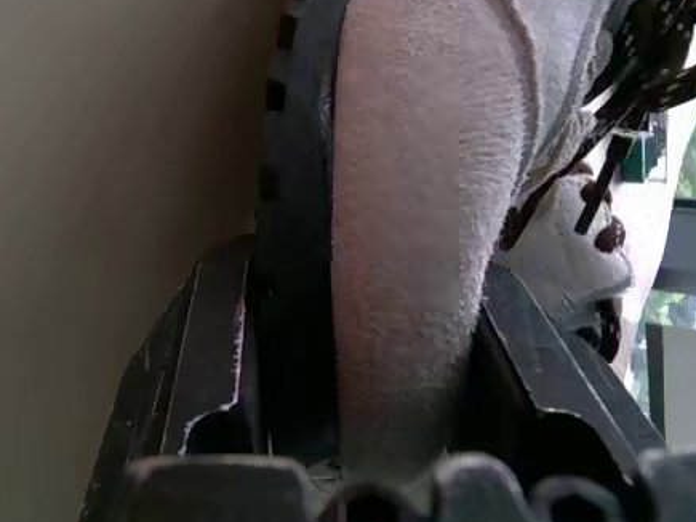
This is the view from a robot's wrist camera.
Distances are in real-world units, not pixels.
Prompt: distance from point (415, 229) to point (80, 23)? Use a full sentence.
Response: The segment joining point (415, 229) and point (80, 23) has a length of 0.066 metres.

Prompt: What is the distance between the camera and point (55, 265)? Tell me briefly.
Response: The distance from the camera to point (55, 265) is 0.095 metres.

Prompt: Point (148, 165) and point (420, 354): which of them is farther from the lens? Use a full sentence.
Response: Of point (148, 165) and point (420, 354), the more distant from the viewpoint is point (148, 165).

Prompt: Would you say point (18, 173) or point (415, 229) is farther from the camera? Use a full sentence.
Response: Of point (18, 173) and point (415, 229), the one sitting further away is point (18, 173).

